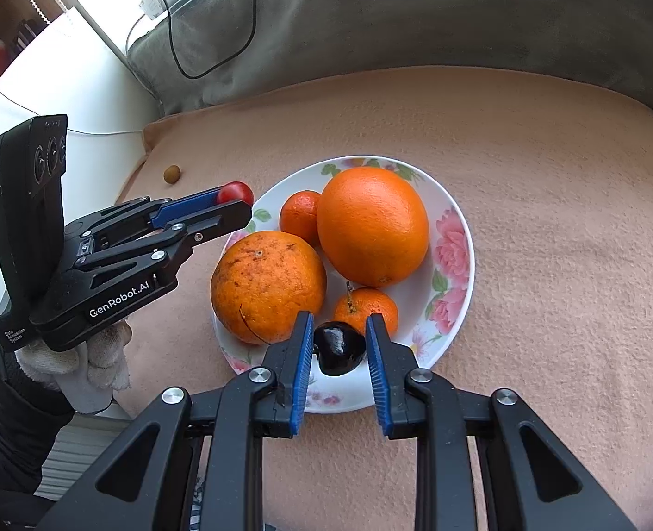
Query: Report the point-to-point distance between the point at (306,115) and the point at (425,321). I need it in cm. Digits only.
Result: 27
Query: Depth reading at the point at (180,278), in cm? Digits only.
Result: 27
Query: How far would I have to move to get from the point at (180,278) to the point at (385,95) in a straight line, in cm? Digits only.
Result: 29
